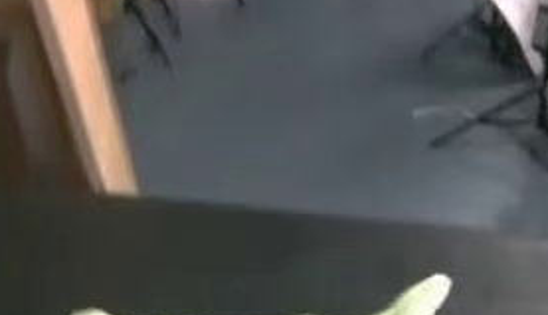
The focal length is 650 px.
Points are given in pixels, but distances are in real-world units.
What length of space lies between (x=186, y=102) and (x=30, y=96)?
5.582ft

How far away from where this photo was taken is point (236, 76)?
3.069 meters

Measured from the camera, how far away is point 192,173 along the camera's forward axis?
2.231 meters

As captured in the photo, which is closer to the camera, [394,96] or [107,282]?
[107,282]

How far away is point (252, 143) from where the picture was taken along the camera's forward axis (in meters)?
2.395

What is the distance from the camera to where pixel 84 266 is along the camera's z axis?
1.123 feet

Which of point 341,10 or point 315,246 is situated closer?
point 315,246

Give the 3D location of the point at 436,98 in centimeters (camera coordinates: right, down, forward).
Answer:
(66.8, -24.3, 263.0)

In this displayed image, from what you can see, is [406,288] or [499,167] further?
[499,167]

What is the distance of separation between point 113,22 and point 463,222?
276.9 centimetres

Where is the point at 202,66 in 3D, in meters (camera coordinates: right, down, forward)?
(-0.321, -0.425, 3.218)

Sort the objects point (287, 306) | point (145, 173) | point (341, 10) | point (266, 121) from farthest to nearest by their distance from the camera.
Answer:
point (341, 10), point (266, 121), point (145, 173), point (287, 306)

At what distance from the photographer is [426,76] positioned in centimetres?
285.6

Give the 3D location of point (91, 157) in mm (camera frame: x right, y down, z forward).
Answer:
(-254, 2, 982)

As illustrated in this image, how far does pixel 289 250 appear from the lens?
33.5 cm

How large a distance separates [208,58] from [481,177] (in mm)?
1709

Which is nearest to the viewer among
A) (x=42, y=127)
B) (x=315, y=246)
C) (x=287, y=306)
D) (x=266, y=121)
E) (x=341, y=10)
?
(x=287, y=306)

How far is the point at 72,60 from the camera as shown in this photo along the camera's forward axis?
0.971m

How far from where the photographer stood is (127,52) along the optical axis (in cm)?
346.5

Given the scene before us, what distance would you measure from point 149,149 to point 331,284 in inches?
85.97

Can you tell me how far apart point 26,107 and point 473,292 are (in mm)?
967

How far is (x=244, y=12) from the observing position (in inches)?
159.25

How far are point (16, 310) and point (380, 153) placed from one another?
1.971m
